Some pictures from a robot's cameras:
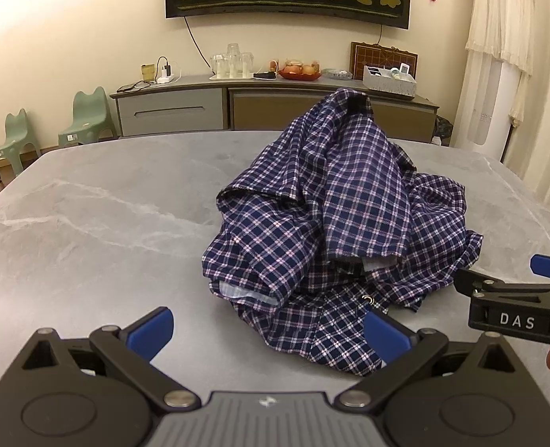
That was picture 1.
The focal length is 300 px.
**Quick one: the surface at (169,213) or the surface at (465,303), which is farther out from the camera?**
The surface at (169,213).

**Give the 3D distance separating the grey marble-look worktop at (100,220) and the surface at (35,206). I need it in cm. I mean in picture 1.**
About 17.4 cm.

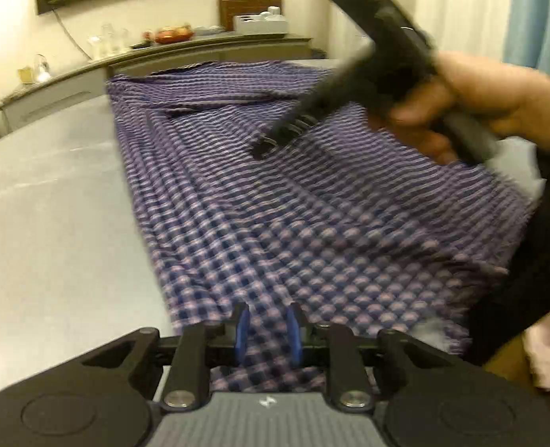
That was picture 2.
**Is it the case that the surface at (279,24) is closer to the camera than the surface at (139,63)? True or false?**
False.

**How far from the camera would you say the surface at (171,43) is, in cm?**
About 132.9 cm.

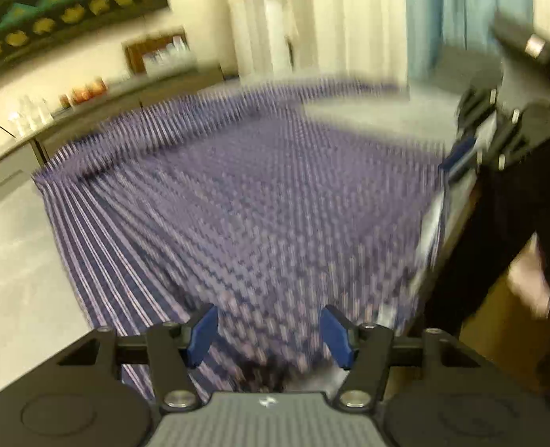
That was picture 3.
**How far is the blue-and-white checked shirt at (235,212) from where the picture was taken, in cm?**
About 29.5 cm.

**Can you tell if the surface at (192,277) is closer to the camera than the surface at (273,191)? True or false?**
True.

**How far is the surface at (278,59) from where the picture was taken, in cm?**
About 185.0 cm.

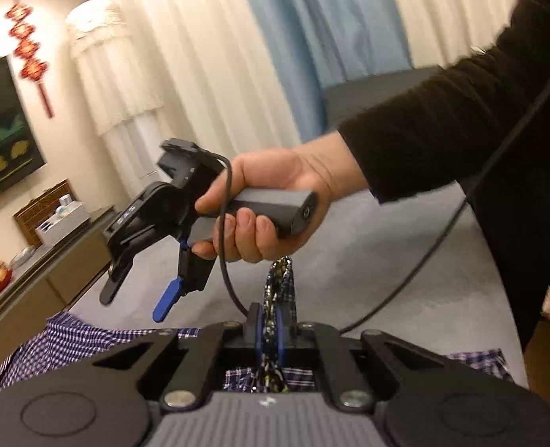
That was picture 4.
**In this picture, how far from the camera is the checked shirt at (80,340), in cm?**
About 31.3 cm.

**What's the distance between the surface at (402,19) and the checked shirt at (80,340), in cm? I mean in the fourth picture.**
About 174.5 cm.

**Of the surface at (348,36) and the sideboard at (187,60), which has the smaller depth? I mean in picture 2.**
The sideboard at (187,60).

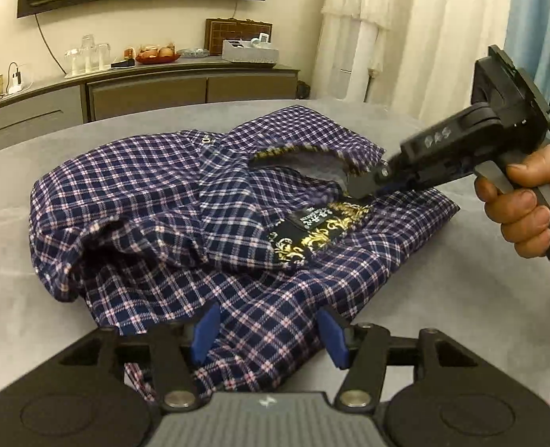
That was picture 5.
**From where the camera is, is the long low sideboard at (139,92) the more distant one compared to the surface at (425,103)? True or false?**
False.

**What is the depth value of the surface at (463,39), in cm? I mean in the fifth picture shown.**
About 123.0 cm.

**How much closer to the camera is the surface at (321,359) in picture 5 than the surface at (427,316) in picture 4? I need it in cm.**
4.5 cm.

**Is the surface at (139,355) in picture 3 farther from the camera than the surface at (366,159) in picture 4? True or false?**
False.

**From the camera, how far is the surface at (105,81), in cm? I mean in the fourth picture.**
About 142.3 cm.

